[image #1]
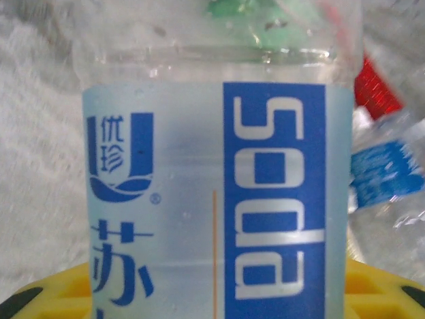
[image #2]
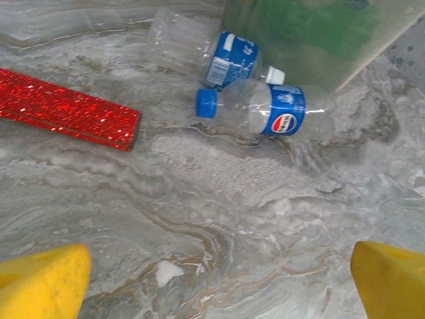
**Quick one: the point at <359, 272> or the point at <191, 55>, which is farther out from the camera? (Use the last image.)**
the point at <191, 55>

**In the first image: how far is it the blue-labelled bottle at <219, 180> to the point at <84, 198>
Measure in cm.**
15.9 centimetres

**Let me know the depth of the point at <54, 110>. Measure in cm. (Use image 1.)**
19.5 centimetres

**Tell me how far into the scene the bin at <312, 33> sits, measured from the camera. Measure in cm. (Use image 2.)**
27.4 centimetres

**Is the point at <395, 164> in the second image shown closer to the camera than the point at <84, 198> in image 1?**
nope

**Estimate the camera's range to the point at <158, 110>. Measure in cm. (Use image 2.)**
28.6 centimetres

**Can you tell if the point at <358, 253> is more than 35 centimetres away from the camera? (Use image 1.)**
nope

